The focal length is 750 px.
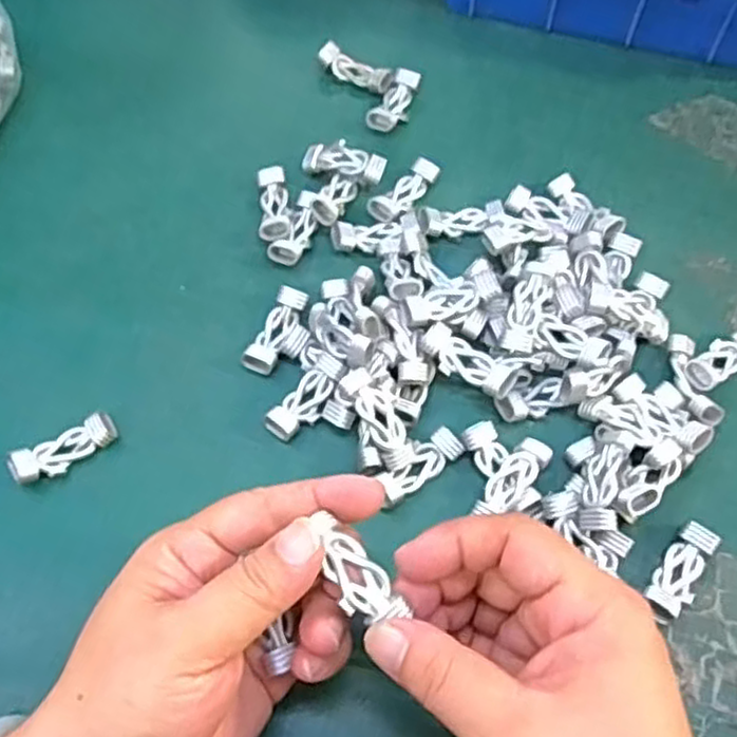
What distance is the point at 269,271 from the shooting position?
1.227 feet

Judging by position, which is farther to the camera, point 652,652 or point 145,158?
point 145,158

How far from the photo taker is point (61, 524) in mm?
315

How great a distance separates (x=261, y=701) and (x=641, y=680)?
0.411 feet

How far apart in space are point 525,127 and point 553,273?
11.9cm

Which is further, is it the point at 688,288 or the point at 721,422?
the point at 688,288

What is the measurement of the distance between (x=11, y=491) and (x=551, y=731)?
0.790 feet

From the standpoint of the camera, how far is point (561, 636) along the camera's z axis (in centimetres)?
21.4

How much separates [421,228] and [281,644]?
0.698ft

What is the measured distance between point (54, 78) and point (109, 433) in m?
0.23

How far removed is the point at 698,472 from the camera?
12.82 inches

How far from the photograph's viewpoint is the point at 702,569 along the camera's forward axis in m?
0.30

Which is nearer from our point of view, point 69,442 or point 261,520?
point 261,520

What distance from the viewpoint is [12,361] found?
35.0 cm

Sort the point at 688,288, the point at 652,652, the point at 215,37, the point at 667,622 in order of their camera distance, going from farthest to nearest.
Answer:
the point at 215,37, the point at 688,288, the point at 667,622, the point at 652,652

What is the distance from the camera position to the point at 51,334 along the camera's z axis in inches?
14.09

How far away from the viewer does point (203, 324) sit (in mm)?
362

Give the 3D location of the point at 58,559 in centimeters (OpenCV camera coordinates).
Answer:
(-13.0, 8.0, 30.9)

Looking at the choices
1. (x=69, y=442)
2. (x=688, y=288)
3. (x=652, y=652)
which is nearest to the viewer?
(x=652, y=652)

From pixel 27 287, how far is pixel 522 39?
31.2 centimetres

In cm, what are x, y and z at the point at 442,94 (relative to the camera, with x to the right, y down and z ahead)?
(4.2, -15.4, 43.5)

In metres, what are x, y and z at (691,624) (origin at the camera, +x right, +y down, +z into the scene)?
(0.128, 0.102, 0.295)

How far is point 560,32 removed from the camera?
1.501ft
